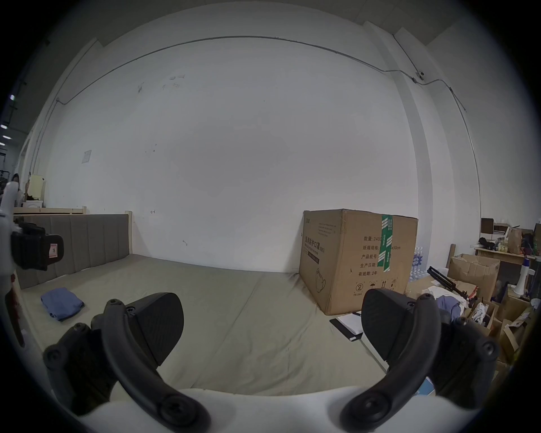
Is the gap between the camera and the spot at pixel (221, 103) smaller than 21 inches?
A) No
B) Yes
A
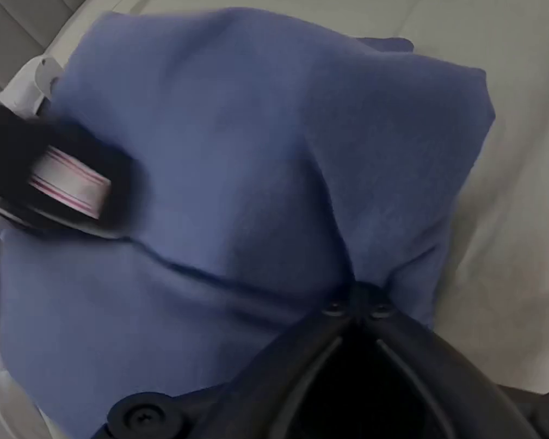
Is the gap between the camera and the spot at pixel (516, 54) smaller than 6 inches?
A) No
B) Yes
B
